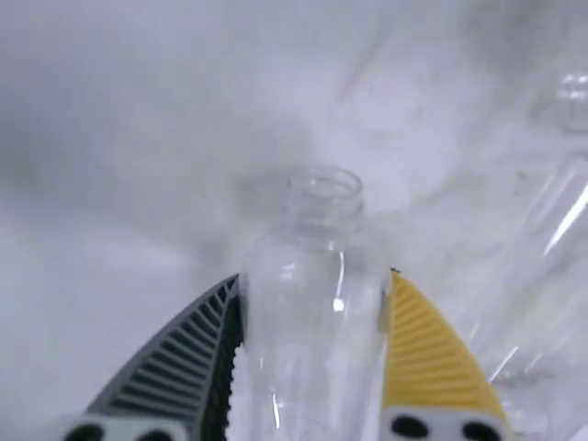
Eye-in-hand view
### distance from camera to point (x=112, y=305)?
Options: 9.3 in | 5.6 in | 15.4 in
5.6 in

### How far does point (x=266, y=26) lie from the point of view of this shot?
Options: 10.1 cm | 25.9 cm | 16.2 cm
10.1 cm

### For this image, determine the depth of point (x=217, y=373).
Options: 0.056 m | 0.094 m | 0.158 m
0.094 m

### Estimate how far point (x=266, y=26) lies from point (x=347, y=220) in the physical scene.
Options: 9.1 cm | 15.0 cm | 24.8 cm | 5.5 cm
5.5 cm

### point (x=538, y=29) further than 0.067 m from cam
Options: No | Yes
Yes

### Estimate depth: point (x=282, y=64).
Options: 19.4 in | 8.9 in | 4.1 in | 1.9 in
4.1 in

